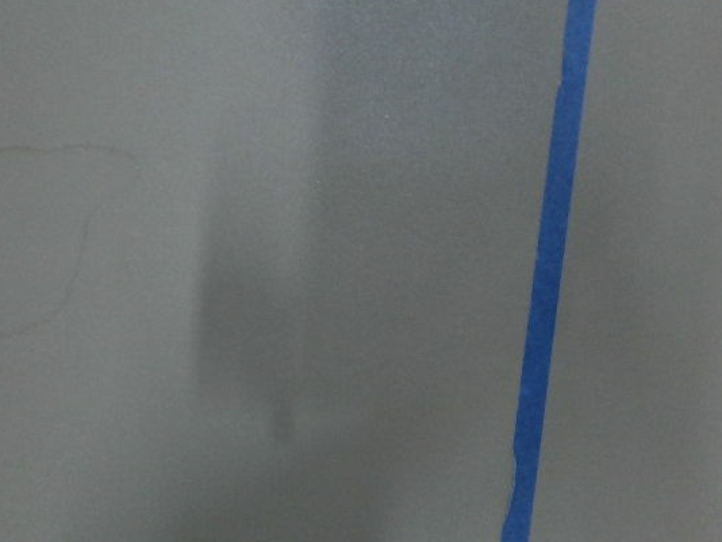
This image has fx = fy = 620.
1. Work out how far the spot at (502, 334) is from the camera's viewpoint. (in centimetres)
approximately 22.8 cm
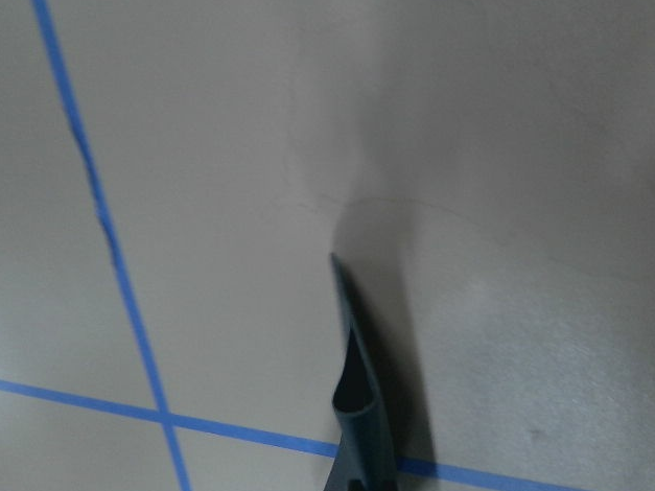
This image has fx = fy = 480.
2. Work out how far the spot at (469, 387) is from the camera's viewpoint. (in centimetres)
approximately 23.7 cm
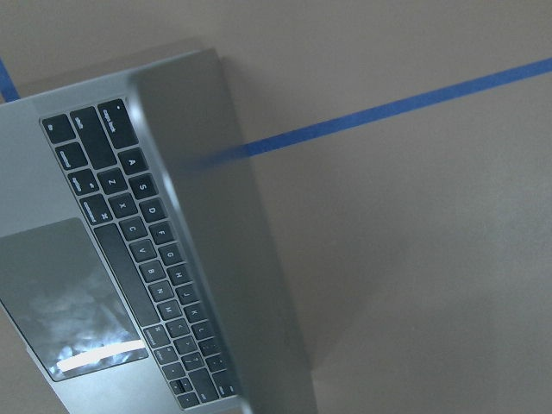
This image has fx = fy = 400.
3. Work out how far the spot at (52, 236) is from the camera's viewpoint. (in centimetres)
approximately 28.4 cm
